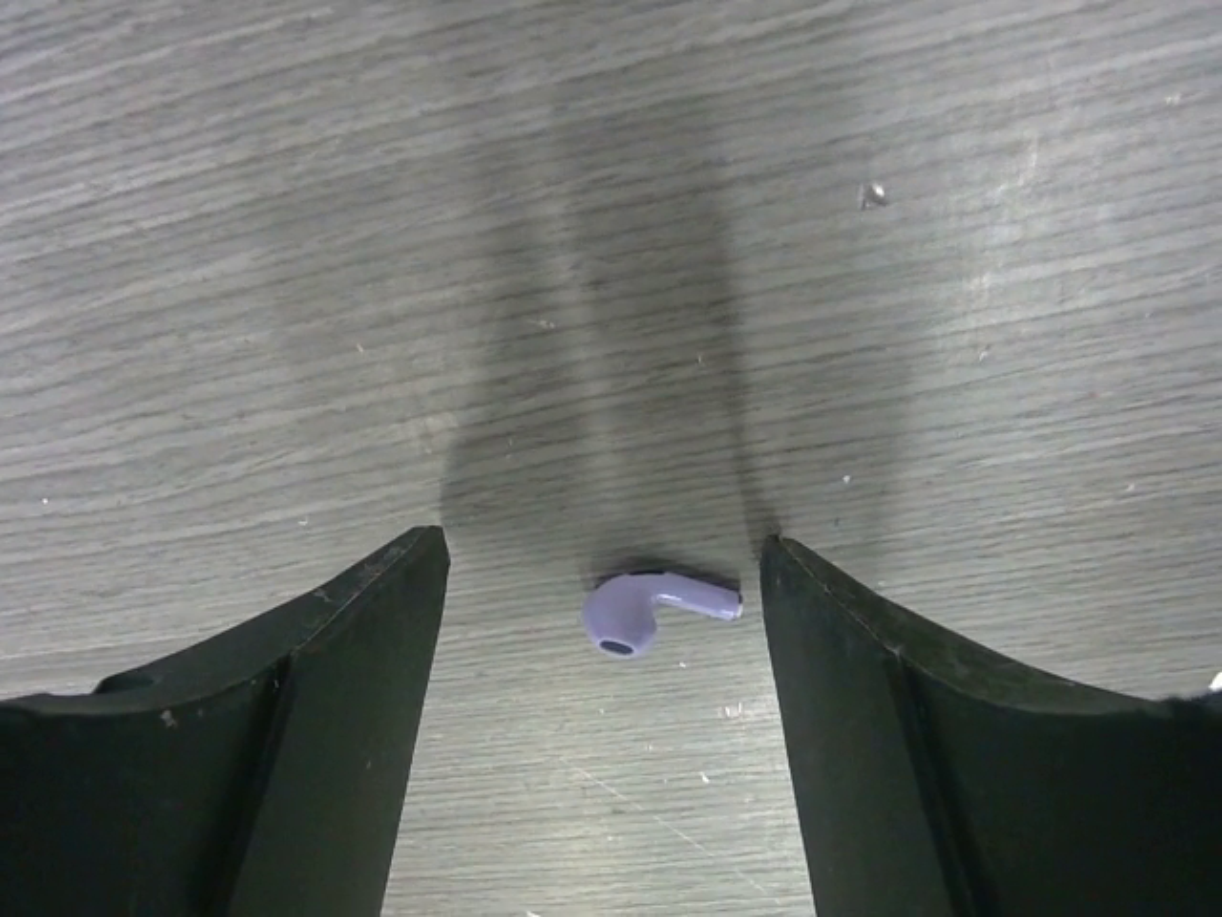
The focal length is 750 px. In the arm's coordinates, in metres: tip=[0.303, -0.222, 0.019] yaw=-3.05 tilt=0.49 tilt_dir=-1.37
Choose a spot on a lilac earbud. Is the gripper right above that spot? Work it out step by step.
Lilac earbud: at (621, 625)
Where the gripper would land: (601, 534)
Gap right in the picture ~ 0.004 m
Gap up in the picture ~ -0.017 m
Picture right, in the arm's axes = (cos(yaw), sin(yaw)) = (cos(-3.05), sin(-3.05)) = (-0.996, -0.091)
Picture up, in the arm's axes = (-sin(yaw), cos(yaw)) = (0.091, -0.996)
Move = gap right * picture right + gap up * picture up = 0.004 * (-0.996, -0.091) + (-0.017) * (0.091, -0.996) = (-0.006, 0.017) m
Target = tip + move = (0.303, -0.222) + (-0.006, 0.017) = (0.297, -0.205) m
Distance to move = sqrt((-0.006)**2 + 0.017**2) = 0.018 m
Lined up (within 0.02 m)? 0.018 < 0.02, so yes
